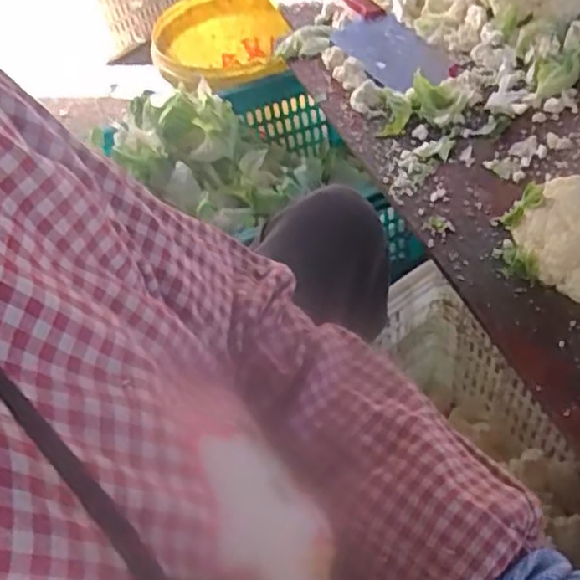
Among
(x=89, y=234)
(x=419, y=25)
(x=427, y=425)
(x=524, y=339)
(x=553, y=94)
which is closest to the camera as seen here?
(x=89, y=234)

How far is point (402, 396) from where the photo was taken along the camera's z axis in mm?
318

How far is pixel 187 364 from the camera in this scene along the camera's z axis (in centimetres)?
25.4

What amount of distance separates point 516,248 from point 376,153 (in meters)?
0.244

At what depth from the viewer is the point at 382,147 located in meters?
0.806

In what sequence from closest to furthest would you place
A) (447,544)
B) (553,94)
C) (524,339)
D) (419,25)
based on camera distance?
(447,544), (524,339), (553,94), (419,25)

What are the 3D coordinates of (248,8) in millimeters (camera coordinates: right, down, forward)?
(-73, -527, 1307)

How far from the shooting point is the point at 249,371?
32.6 centimetres

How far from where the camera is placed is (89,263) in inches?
8.70

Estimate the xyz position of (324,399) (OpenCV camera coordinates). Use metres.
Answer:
(0.017, 0.055, 0.320)

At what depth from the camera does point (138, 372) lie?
204 mm

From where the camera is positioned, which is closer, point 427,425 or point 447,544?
point 447,544

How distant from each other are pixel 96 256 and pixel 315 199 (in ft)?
1.328

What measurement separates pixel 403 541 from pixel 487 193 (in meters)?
0.540

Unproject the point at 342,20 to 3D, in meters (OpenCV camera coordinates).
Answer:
(0.083, -0.400, 1.017)

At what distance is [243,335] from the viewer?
332 millimetres

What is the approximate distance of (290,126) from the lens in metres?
1.166

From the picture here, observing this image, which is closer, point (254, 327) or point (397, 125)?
point (254, 327)

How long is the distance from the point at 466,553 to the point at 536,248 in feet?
1.343

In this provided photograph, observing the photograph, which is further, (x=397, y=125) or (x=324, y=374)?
(x=397, y=125)

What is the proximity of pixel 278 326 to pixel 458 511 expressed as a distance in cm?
13.5

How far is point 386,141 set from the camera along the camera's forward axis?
0.809m

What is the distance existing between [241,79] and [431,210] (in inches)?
20.24
